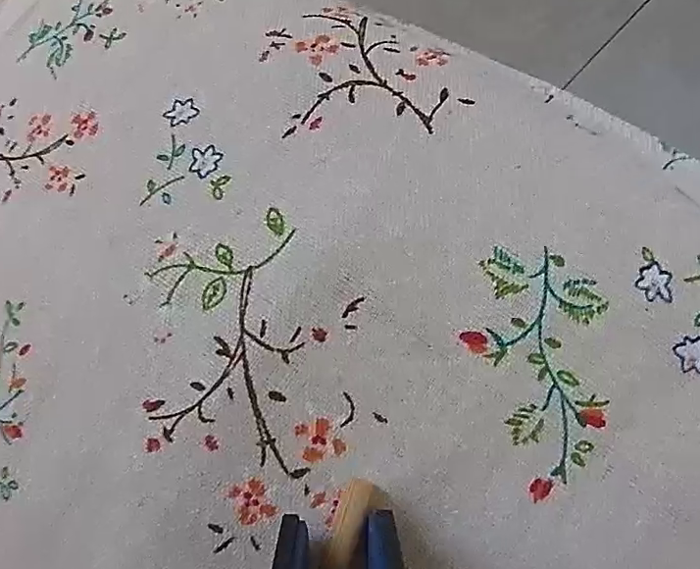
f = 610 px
[request] How far into the scene is point (x=577, y=460), counting from the camera? (Unit: cm)
[reply] 11.7 centimeters.
[request] How far is point (x=42, y=549) located from point (x=97, y=215)? (Unit: cm)
[reply] 8.9 centimeters.
[request] Given point (x=42, y=549) and point (x=187, y=7), return the one farther from the camera.
[reply] Point (x=187, y=7).
[request] What's the camera depth reading for point (x=572, y=245)? (Unit: cm)
[reply] 13.0 centimeters.
[request] Which one's further back, point (x=131, y=465) or point (x=97, y=215)?
[reply] Point (x=97, y=215).
